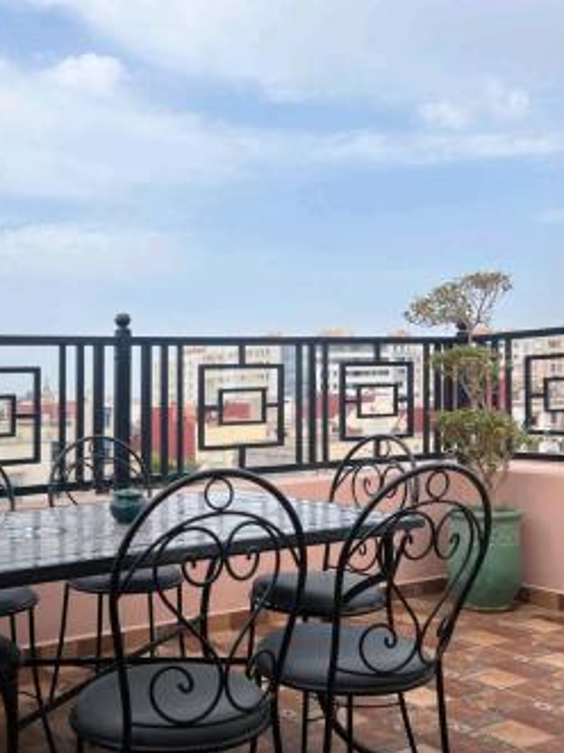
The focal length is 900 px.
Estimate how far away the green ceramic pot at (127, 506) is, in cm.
266.4
